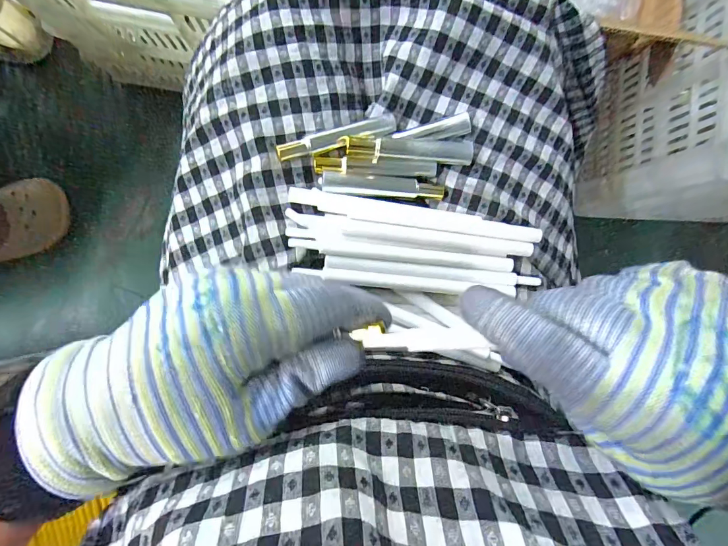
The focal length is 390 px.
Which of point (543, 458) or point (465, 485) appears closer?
point (465, 485)

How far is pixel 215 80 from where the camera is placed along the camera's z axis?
0.891 ft

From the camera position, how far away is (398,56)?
27.1cm

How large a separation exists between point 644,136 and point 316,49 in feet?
1.525

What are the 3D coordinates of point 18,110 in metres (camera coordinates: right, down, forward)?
(-0.513, -0.242, 0.581)

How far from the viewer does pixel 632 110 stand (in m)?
0.534

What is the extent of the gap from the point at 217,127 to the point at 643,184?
53.8 centimetres

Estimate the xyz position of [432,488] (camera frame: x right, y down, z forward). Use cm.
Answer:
(2.8, 9.0, 16.3)

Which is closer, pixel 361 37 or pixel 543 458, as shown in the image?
pixel 543 458

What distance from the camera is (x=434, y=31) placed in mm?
261

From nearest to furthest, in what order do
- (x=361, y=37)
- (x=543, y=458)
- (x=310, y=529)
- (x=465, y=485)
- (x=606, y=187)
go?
(x=310, y=529) → (x=465, y=485) → (x=543, y=458) → (x=361, y=37) → (x=606, y=187)

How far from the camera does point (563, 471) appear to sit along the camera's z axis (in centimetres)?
18.0

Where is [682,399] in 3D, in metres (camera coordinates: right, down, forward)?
(0.108, 0.043, 0.133)

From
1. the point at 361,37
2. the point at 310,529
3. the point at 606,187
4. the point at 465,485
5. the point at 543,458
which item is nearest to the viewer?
the point at 310,529

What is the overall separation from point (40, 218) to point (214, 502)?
634 mm

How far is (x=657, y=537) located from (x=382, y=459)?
10.8 centimetres

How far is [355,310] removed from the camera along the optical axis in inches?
6.95

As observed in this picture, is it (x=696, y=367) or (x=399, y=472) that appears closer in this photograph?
(x=696, y=367)

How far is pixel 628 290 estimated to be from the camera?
16.4cm

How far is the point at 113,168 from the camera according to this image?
2.054 ft

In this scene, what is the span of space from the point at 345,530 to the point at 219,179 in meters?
0.236

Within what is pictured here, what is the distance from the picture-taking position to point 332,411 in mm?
261

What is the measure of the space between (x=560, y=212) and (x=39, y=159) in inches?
27.97
